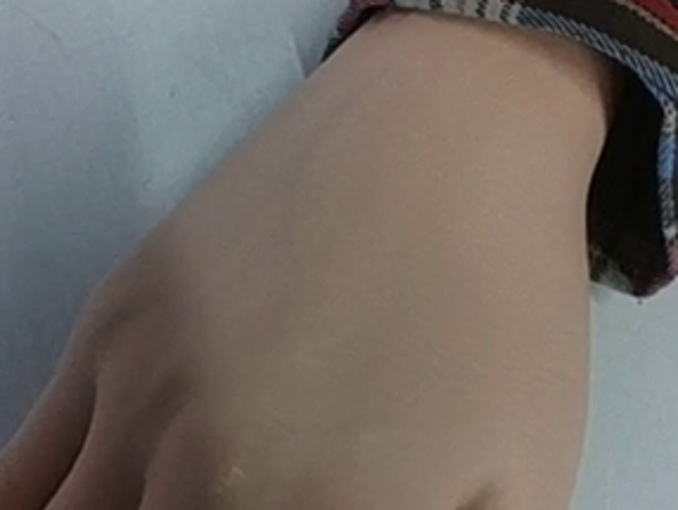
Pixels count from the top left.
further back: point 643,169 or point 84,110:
Point 84,110.
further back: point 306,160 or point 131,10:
Point 131,10.
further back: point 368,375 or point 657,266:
Point 657,266.
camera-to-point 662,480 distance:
0.15 metres.
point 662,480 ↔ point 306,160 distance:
0.09 metres.
